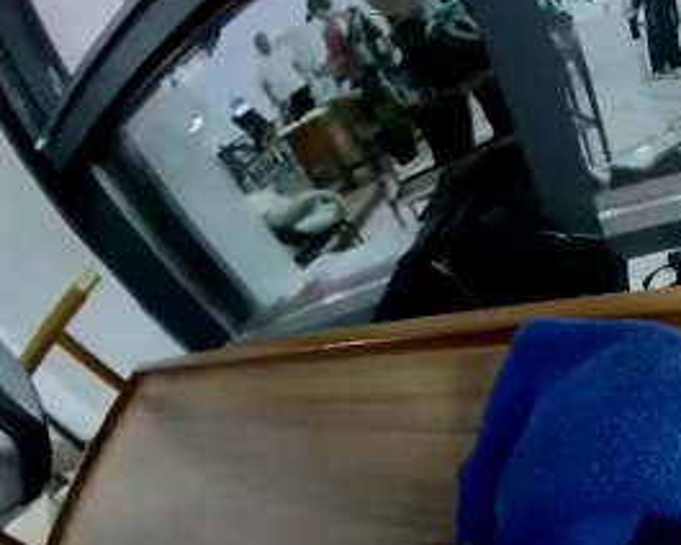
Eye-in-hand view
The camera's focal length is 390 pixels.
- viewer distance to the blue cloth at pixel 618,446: 0.059 m
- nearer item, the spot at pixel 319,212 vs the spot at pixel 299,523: the spot at pixel 299,523
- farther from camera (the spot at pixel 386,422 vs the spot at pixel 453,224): the spot at pixel 453,224
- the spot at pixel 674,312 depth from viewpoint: 0.103 m
